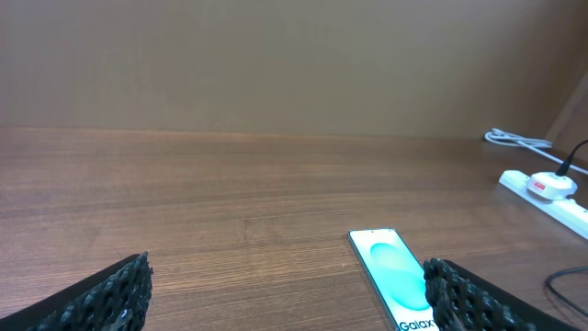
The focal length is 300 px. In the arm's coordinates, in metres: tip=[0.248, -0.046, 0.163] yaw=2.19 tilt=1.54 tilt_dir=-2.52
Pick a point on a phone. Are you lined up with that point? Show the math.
Phone: pixel (392, 267)
Spot straight below the gripper: below the image
Error right in the image ≈ 0.142 m
Error up in the image ≈ 0.184 m
Image right, in the arm's axes = (cos(yaw), sin(yaw)) = (cos(2.19), sin(2.19)) = (-0.580, 0.814)
Image up, in the arm's axes = (-sin(yaw), cos(yaw)) = (-0.814, -0.580)
Move = error right × image right + error up × image up = 0.142 × (-0.580, 0.814) + 0.184 × (-0.814, -0.580) = (-0.232, 0.009) m
New position = tip + move = (0.248, -0.046) + (-0.232, 0.009) = (0.016, -0.037) m
Distance to move = √((-0.232)² + 0.009²) = 0.232 m
Lined up (within 0.02 m)? 0.232 ≥ 0.02, so no
